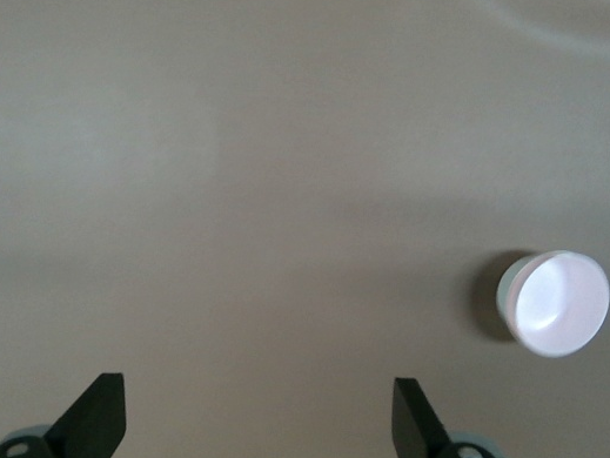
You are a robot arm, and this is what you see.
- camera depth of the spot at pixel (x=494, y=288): 57.6 centimetres
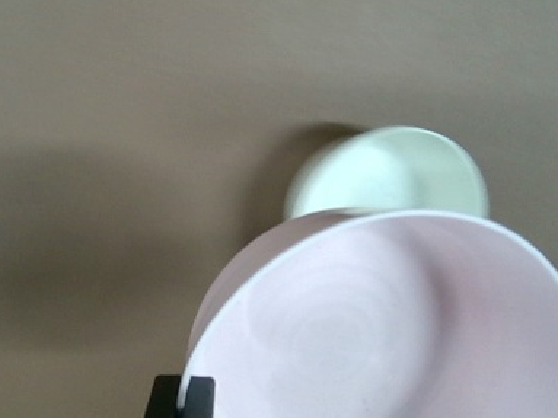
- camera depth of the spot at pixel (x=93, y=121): 30.2 centimetres
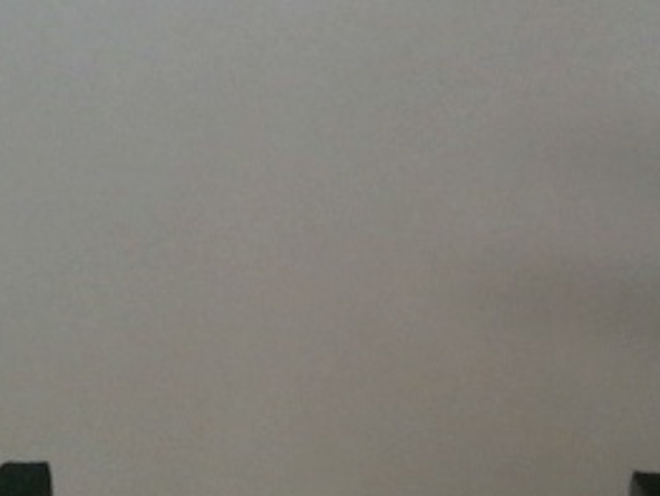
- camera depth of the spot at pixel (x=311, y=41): 59.9 centimetres
